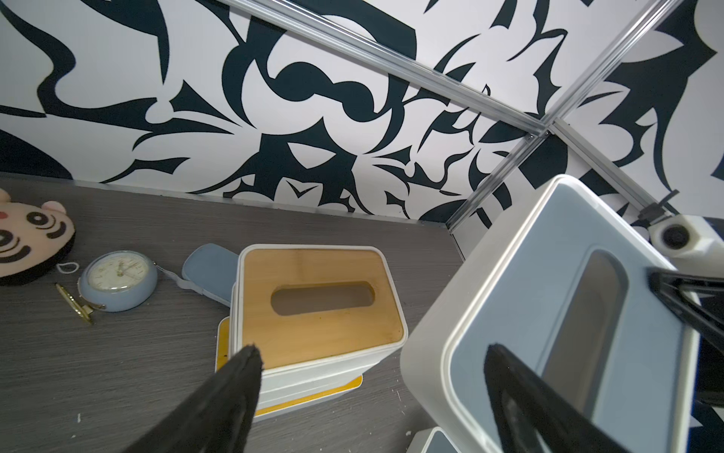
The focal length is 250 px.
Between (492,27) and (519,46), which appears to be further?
(519,46)

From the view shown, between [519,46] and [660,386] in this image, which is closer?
[660,386]

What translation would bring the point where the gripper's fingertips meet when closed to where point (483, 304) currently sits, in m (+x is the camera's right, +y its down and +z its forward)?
(0.059, -0.009, 0.035)

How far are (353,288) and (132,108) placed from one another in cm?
49.5

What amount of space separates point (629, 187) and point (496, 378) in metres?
0.707

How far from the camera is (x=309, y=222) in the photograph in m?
0.695

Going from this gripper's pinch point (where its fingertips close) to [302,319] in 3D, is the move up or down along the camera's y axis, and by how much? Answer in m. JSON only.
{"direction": "down", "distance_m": 0.044}

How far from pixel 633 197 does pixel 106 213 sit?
1.075 metres

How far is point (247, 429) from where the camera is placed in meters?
0.090

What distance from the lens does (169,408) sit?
36.5cm

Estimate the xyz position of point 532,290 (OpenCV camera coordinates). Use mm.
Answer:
(94, 39, 145)

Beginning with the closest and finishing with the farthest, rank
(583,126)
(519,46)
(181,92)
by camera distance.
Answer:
(181,92) → (519,46) → (583,126)

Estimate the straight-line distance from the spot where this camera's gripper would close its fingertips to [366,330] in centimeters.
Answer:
18.9

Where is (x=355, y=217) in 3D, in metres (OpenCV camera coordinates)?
(-0.042, -0.002, 0.788)

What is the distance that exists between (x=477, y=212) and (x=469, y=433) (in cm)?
89.6

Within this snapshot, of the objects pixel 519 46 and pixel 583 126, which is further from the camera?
pixel 583 126

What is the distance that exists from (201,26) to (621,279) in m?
0.578

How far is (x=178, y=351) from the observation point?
40.8 centimetres

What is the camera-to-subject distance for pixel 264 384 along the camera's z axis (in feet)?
0.758

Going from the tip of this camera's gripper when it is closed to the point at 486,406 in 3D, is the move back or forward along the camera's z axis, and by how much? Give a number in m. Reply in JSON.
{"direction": "forward", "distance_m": 0.019}

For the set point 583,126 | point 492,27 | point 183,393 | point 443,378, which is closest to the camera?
point 443,378

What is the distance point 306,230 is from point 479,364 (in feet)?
1.948

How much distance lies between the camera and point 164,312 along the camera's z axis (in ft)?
1.411

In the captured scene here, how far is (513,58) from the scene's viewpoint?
570 mm

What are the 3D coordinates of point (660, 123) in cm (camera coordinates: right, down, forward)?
(61.5, -18.7, 53.1)

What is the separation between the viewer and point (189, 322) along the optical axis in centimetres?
43.7

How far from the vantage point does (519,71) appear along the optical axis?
1.964ft
